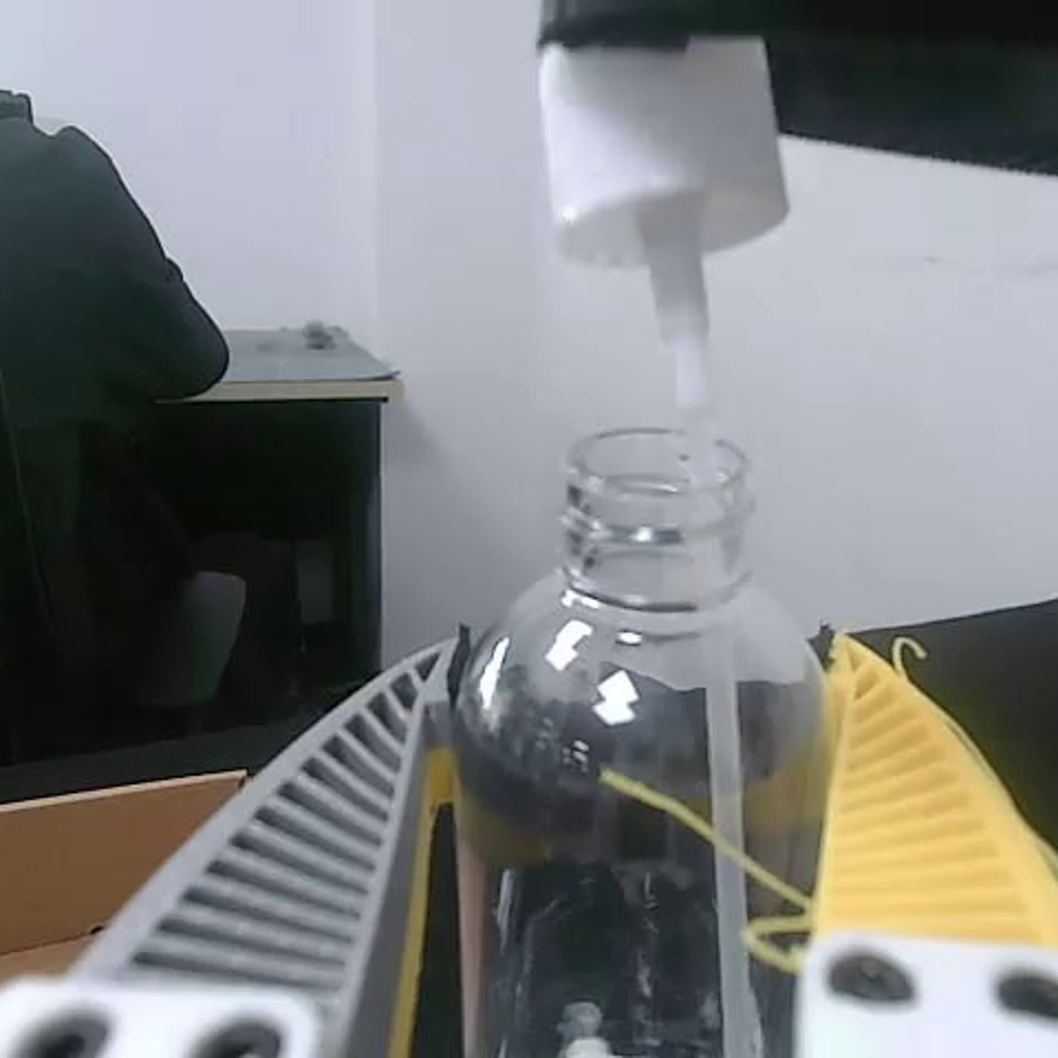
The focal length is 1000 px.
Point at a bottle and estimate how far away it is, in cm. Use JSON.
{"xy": [594, 904], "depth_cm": 10.9}
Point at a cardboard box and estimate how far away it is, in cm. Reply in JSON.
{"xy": [31, 871], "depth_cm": 35.7}
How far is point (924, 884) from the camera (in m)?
0.089
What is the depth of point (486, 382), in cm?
160.2
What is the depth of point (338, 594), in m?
1.639
